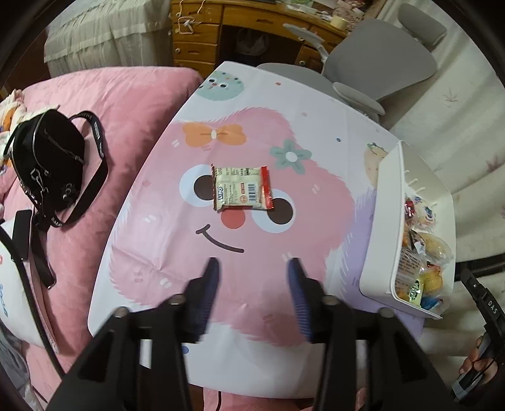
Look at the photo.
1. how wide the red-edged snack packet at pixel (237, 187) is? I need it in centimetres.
Approximately 8.8 cm.
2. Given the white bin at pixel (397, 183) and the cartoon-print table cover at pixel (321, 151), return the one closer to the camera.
The white bin.
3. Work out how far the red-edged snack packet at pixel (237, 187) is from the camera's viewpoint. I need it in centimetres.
Approximately 29.4 cm.
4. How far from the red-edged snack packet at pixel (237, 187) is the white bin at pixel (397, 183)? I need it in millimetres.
Approximately 277 mm.
